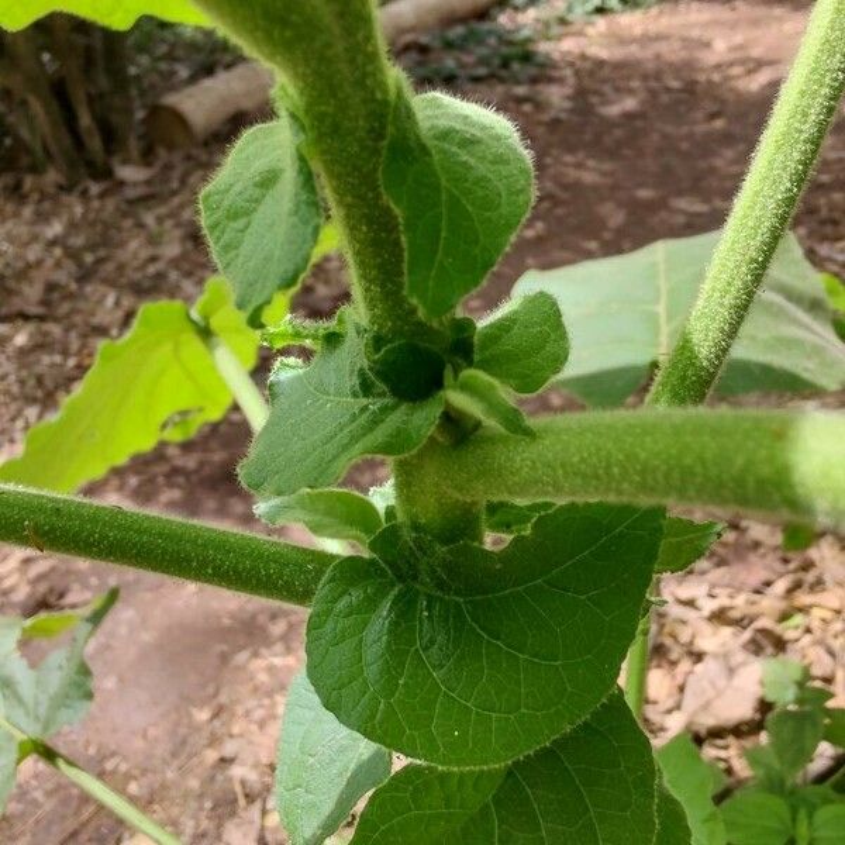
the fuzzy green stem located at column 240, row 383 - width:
0.8 cm
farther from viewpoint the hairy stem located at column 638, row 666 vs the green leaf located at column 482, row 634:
the hairy stem
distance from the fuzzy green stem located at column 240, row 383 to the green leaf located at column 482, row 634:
20.3 cm
